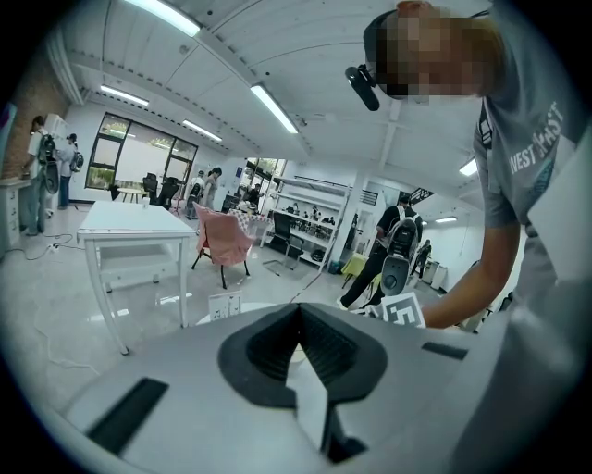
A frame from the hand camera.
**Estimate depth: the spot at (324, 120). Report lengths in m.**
2.07 m.

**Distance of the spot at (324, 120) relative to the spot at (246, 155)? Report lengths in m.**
3.20 m.

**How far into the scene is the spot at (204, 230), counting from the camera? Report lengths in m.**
1.30 m.

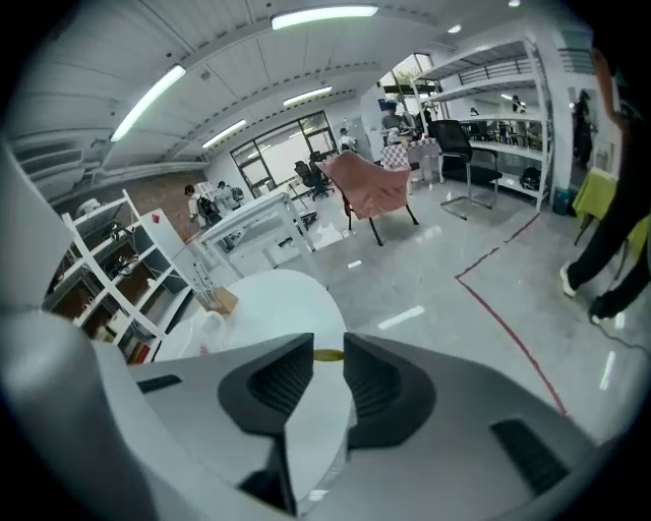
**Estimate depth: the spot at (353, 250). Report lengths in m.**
1.47 m.

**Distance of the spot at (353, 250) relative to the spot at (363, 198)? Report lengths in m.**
0.50 m.

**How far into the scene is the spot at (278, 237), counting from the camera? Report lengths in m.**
0.90 m.

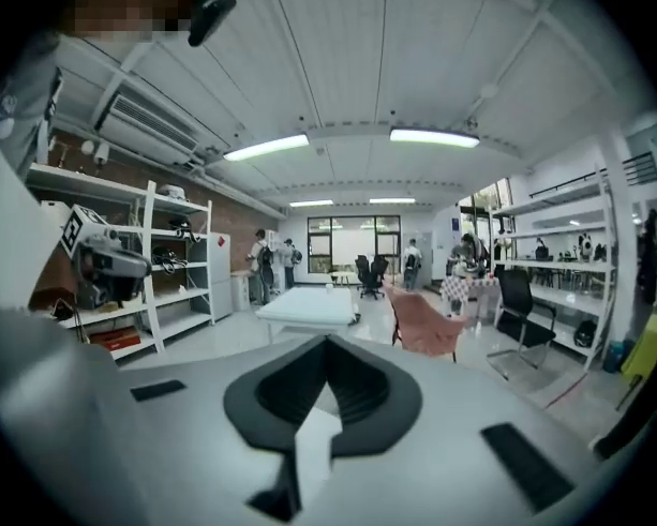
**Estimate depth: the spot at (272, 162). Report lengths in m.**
2.57 m.

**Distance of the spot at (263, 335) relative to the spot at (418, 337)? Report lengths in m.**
1.93 m.

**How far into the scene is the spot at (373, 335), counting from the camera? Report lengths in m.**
2.12 m.

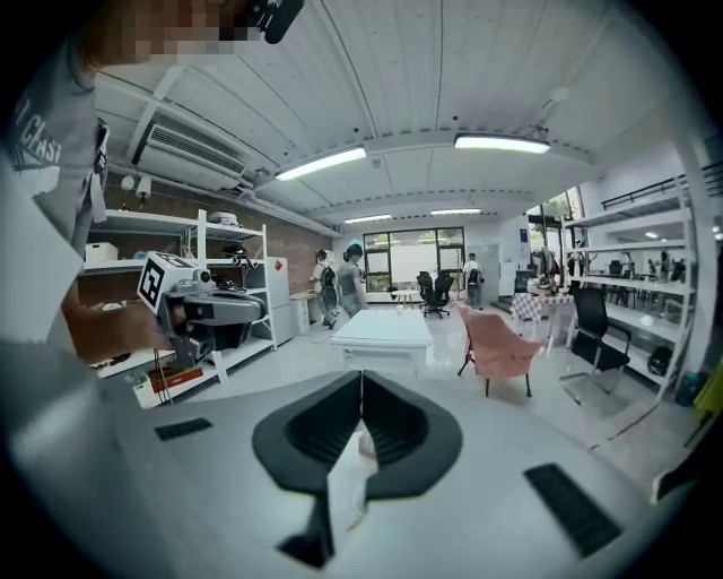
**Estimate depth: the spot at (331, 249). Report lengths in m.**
5.54 m.

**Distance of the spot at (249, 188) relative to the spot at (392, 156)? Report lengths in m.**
2.25 m.

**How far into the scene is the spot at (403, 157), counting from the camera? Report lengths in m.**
2.12 m.

